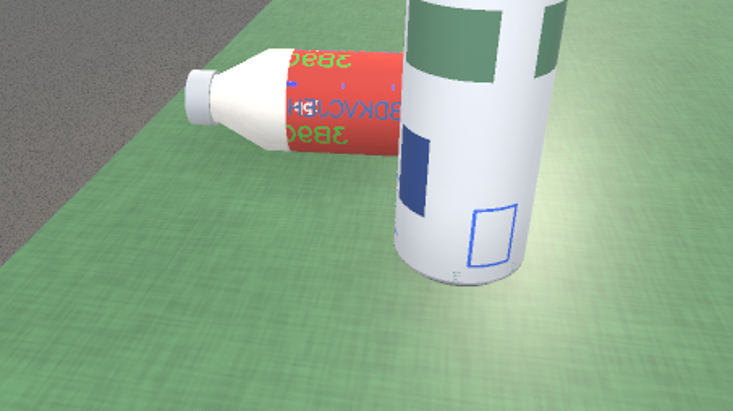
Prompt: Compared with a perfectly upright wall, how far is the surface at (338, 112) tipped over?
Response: 12 degrees

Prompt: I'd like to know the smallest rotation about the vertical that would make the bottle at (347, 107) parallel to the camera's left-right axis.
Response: 4 degrees

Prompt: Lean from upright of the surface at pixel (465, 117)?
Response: 0 degrees

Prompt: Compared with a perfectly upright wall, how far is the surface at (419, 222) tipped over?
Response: 0 degrees

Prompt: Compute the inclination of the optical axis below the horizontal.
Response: 31 degrees

